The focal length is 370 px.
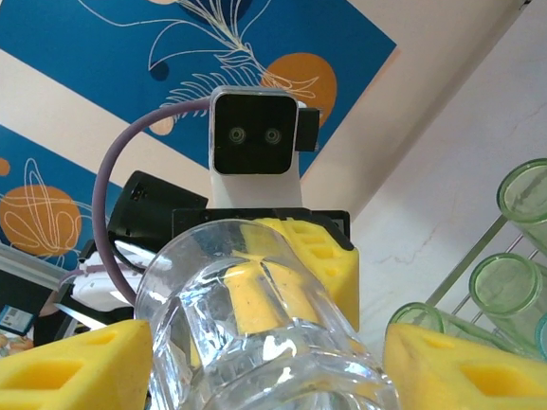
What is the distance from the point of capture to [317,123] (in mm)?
198

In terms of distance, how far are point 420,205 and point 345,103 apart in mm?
260

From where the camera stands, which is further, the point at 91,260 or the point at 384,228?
the point at 384,228

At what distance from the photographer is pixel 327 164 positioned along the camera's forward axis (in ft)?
2.655

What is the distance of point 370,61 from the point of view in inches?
29.10

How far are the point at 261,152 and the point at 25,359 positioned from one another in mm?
137

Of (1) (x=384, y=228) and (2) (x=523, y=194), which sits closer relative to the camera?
(2) (x=523, y=194)

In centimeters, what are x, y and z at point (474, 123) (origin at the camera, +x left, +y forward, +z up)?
(-34.5, 64.3, 14.0)

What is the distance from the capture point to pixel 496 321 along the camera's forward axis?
0.346 m

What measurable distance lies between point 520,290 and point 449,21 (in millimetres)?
613

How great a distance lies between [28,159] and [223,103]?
68.1cm

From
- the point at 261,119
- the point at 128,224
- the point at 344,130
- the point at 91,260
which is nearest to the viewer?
the point at 261,119

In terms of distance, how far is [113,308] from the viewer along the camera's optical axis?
1.479ft

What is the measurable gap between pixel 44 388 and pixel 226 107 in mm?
133

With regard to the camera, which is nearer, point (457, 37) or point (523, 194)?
point (523, 194)

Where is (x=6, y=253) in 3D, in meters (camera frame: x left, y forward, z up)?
(0.550, 0.746, -0.099)

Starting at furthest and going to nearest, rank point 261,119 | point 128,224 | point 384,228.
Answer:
point 384,228
point 128,224
point 261,119

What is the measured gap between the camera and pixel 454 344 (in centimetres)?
7.8

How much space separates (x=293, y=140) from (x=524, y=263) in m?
0.281

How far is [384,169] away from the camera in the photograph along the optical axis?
83.8 centimetres

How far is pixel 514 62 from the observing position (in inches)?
25.03

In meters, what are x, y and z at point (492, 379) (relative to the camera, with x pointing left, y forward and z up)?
(-0.042, 0.072, -0.034)

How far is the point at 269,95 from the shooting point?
0.580 feet
